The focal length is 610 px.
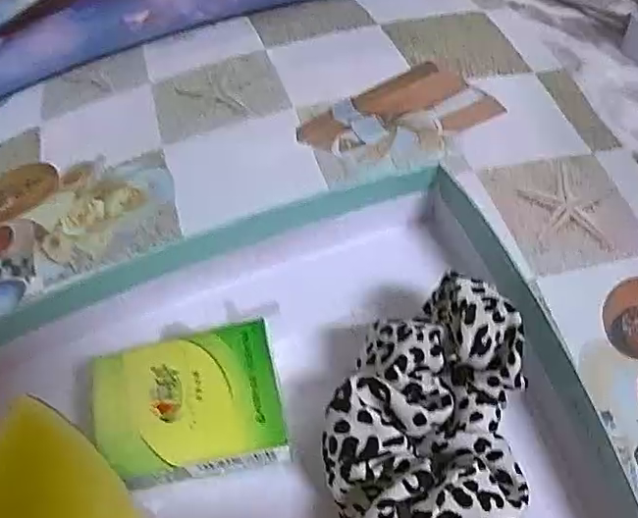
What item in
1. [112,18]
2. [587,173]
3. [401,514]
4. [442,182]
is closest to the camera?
[401,514]

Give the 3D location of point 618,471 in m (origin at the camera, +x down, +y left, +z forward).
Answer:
(0.058, -0.095, 0.162)

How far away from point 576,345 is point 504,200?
74mm

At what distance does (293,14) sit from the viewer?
35.9 centimetres

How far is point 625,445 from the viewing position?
19.4 centimetres

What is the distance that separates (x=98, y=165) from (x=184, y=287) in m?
0.103

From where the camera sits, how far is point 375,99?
302 millimetres

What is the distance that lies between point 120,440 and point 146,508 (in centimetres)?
3.0

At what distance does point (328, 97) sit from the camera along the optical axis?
30.6 centimetres

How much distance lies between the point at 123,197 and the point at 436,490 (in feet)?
0.653

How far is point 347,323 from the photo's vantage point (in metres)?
0.226

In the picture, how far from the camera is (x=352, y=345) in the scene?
220 mm

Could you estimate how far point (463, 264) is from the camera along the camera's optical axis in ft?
0.748

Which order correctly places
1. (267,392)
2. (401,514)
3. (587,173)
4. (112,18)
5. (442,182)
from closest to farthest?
(401,514) < (267,392) < (442,182) < (587,173) < (112,18)

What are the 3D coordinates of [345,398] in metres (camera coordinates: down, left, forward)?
(0.041, -0.008, 0.176)

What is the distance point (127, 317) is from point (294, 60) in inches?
6.97

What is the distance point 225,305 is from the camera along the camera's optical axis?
0.235m

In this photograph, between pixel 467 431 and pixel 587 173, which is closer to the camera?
pixel 467 431

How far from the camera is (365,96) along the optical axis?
11.97 inches

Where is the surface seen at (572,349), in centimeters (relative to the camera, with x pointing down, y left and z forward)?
(2.9, -9.8, 21.8)

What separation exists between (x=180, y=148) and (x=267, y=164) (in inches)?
1.85

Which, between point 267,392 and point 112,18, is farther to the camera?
point 112,18

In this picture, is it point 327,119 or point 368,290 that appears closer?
point 368,290
